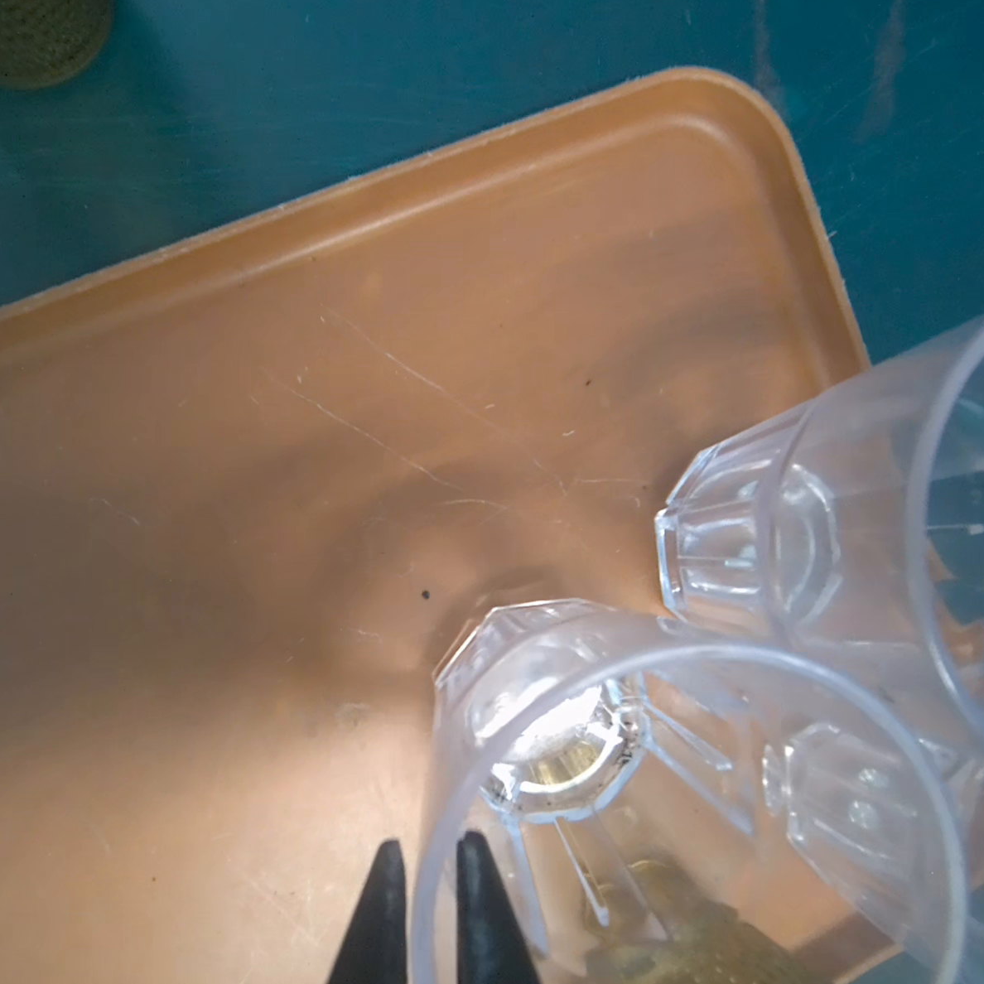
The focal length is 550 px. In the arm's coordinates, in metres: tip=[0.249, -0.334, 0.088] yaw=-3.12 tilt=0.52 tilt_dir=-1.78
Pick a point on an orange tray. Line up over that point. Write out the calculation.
Orange tray: at (157, 512)
Where the gripper would land: (387, 733)
Error right in the image ≈ -0.067 m
Error up in the image ≈ 0.061 m
Image right, in the arm's axes = (cos(yaw), sin(yaw)) = (cos(-3.12), sin(-3.12)) = (-1.000, -0.022)
Image up, in the arm's axes = (-sin(yaw), cos(yaw)) = (0.022, -1.000)
Move = error right × image right + error up × image up = -0.067 × (-1.000, -0.022) + 0.061 × (0.022, -1.000) = (0.068, -0.060) m
Target = tip + move = (0.249, -0.334) + (0.068, -0.060) = (0.317, -0.394) m
Length of the move = √(0.068² + (-0.060)²) = 0.091 m
Lined up already (within 0.02 m)? 0.091 ≥ 0.02, so no
